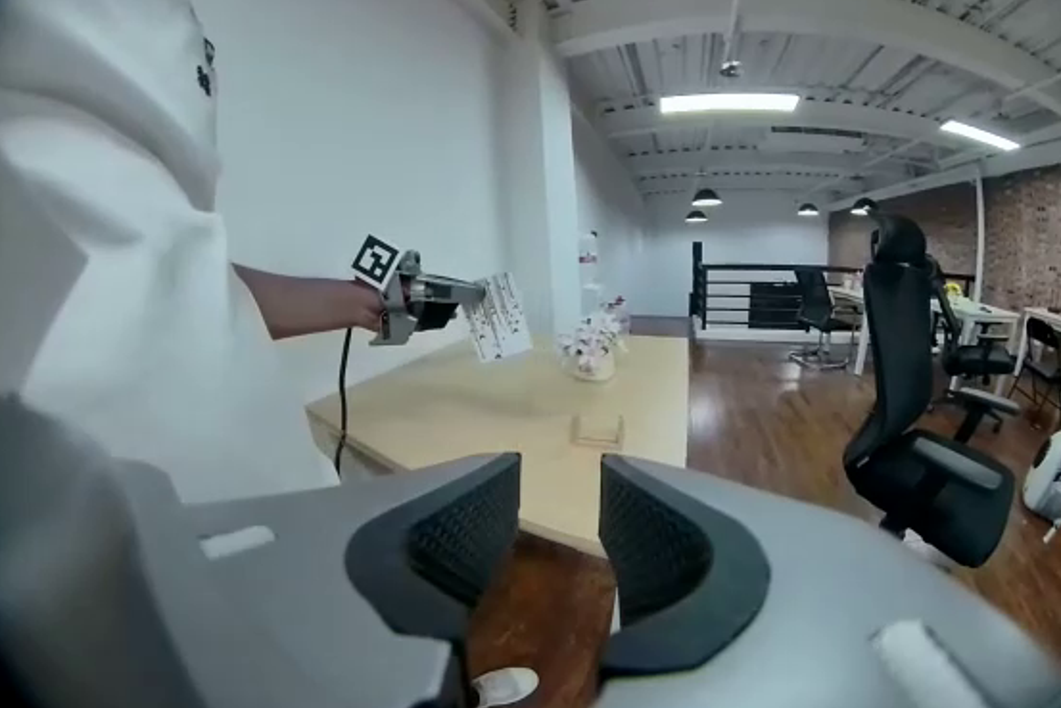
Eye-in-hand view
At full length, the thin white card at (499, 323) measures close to 4.9 inches.
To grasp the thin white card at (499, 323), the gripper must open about 3.3 inches.
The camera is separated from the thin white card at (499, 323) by 16.8 inches.
